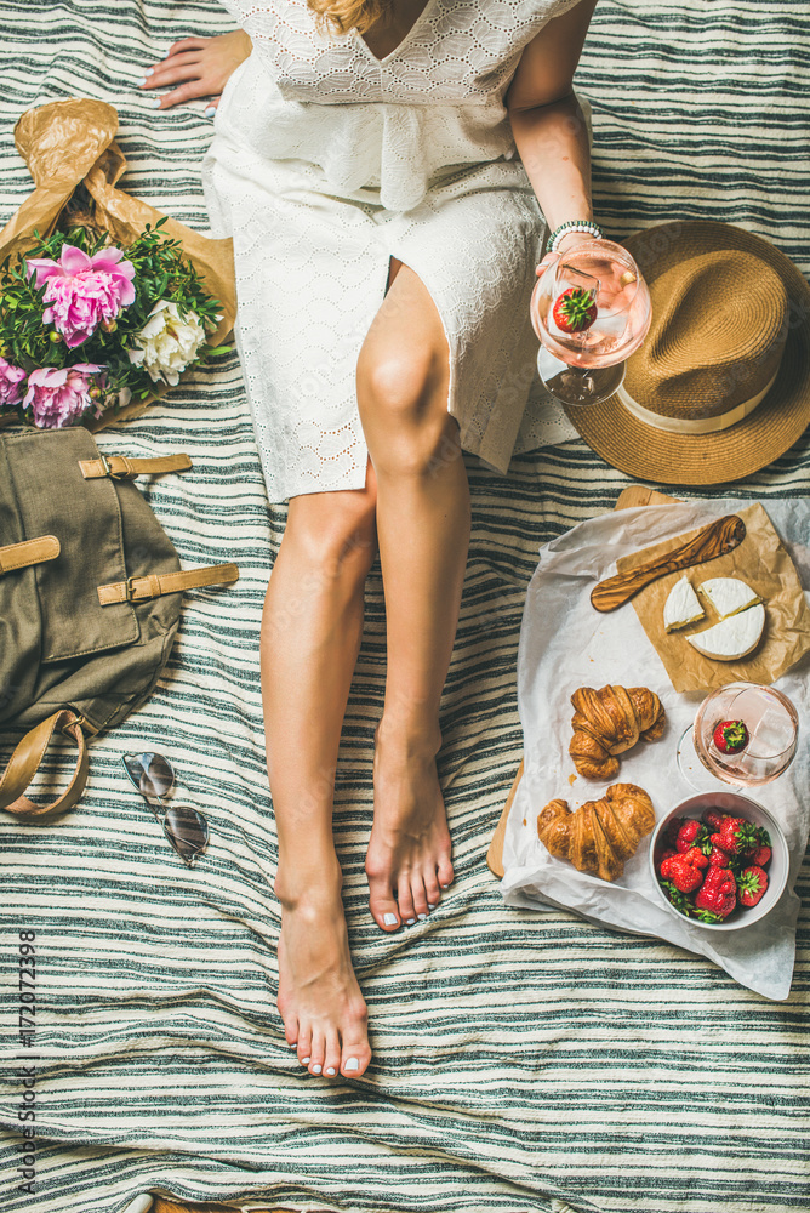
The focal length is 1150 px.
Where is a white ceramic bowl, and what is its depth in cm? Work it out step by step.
Pixel: (735, 810)
Endpoints: (691, 796), (768, 912)
Size in the image = √((768 - 691)² + (912 - 796)²) = 139 px
Actual size ≈ 14.7 cm
Distance from the camera = focal length · actual size / size in the image = 1150 · 14.7 / 139 = 121.6 cm
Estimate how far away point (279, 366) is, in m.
1.257
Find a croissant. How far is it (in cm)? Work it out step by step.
Pixel: (598, 830)
Endpoints: (543, 844), (654, 814)
Size in the image = √((654 - 543)² + (844 - 814)²) = 115 px
Actual size ≈ 12.4 cm
Distance from the camera = focal length · actual size / size in the image = 1150 · 12.4 / 115 = 124.0 cm
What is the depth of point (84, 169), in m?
1.432
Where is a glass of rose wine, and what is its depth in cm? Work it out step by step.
Pixel: (588, 320)
Endpoints: (574, 404), (603, 240)
Size in the image = √((603 - 574)² + (404 - 240)²) = 167 px
Actual size ≈ 15.0 cm
Distance from the camera = focal length · actual size / size in the image = 1150 · 15.0 / 167 = 103.3 cm
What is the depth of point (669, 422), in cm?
135.6
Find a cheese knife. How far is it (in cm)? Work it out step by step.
Pixel: (671, 562)
Endpoints: (592, 603), (745, 524)
Size in the image = √((745 - 592)² + (603 - 524)²) = 172 px
Actual size ≈ 20.2 cm
Distance from the camera = focal length · actual size / size in the image = 1150 · 20.2 / 172 = 135.1 cm
